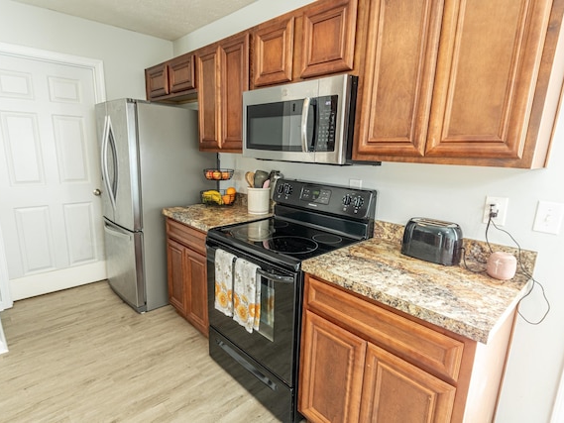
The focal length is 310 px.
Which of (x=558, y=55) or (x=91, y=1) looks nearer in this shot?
(x=558, y=55)

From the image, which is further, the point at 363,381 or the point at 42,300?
the point at 42,300

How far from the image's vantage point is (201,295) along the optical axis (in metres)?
2.19

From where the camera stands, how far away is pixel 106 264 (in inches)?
122

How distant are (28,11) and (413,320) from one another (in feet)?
11.6

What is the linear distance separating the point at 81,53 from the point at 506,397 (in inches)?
153

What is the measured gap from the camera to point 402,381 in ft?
3.70

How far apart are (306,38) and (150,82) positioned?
2.08 meters

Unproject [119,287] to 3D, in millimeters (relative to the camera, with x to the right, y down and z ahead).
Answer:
(-1490, 699, 2770)

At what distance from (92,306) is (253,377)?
1.80 m

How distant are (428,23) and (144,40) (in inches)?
114

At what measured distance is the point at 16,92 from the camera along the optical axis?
2.52m

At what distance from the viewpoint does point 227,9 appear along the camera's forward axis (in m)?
2.50

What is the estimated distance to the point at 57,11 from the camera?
2573 mm

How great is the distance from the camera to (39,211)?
275 cm

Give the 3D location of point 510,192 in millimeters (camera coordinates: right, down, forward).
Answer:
(987, -81, 1371)

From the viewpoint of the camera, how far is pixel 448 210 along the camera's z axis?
1554 mm

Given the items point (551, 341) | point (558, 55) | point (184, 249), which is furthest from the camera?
point (184, 249)

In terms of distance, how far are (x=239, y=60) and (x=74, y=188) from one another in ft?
6.82

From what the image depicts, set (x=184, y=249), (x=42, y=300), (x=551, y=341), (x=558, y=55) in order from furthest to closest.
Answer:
(x=42, y=300) > (x=184, y=249) > (x=551, y=341) > (x=558, y=55)

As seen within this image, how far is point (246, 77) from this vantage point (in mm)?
2008

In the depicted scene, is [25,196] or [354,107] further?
[25,196]

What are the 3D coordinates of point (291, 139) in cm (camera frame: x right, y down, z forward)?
(5, -40, 170)
